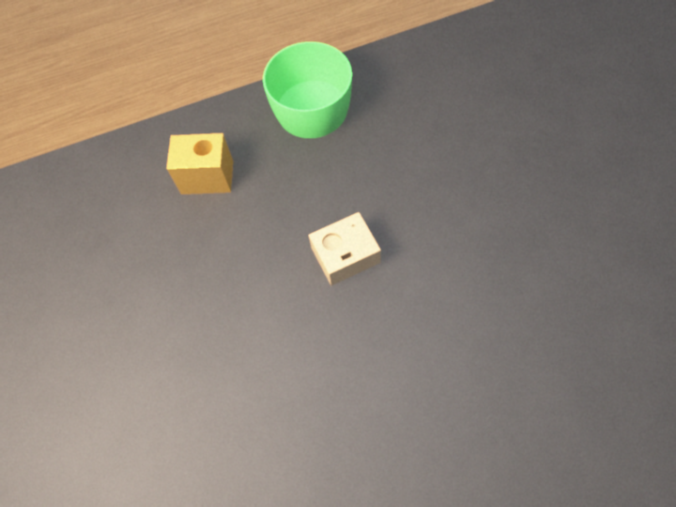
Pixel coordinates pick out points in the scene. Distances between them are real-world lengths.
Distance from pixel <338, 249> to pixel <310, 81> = 28 centimeters
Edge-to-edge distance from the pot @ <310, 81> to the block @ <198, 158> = 8 centimeters
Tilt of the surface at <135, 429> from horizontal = 0 degrees
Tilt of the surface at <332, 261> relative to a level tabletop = 0 degrees
